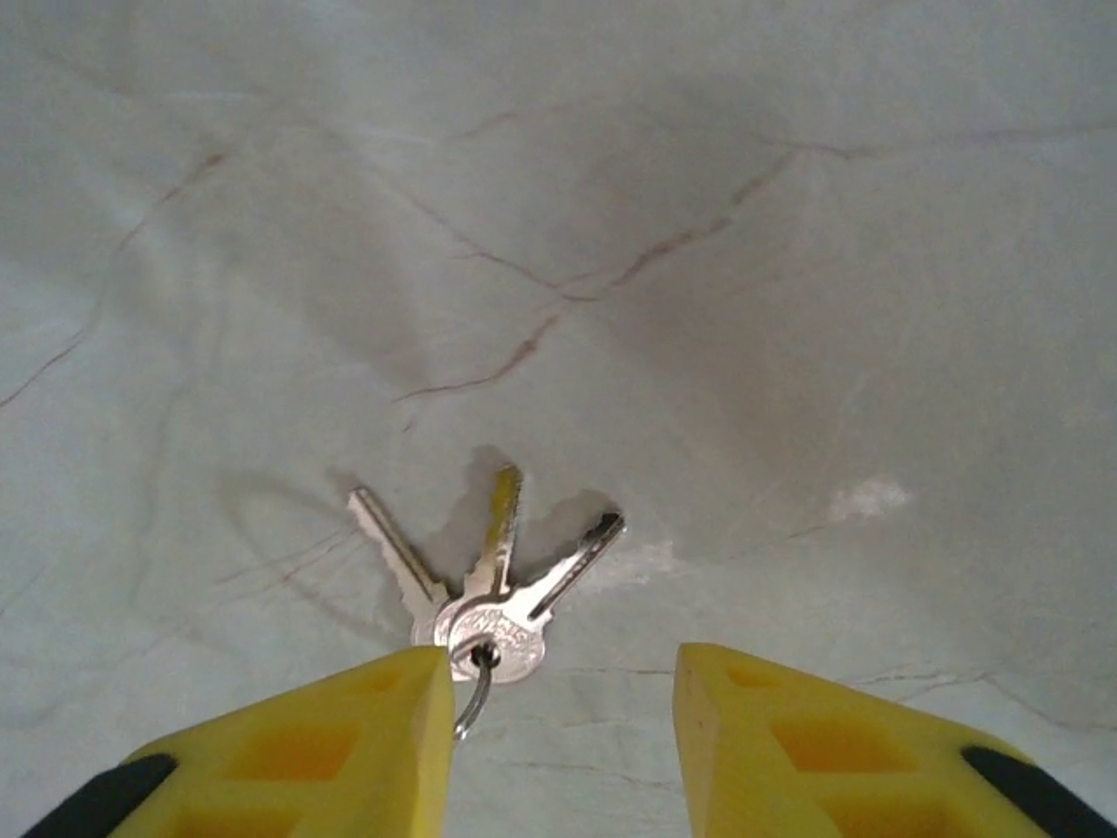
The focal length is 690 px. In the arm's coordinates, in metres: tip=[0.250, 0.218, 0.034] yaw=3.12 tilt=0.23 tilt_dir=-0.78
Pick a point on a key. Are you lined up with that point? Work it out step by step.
Key: pixel (424, 594)
Spot straight below the gripper: (584, 589)
Offset right in the picture ≈ -0.028 m
Offset up in the picture ≈ -0.004 m
Picture right, in the arm's axes = (cos(yaw), sin(yaw)) = (cos(3.12), sin(3.12)) = (-1.000, 0.022)
Picture up, in the arm's axes = (-sin(yaw), cos(yaw)) = (-0.022, -1.000)
Move = offset right · picture right + offset up · picture up = -0.028 · (-1.000, 0.022) + (-0.004) · (-0.022, -1.000) = (0.028, 0.003) m
Target = tip + move = (0.250, 0.218) + (0.028, 0.003) = (0.278, 0.221) m
Distance to move = √(0.028² + 0.003²) = 0.028 m
Lined up (within 0.02 m)? 0.028 ≥ 0.02, so no
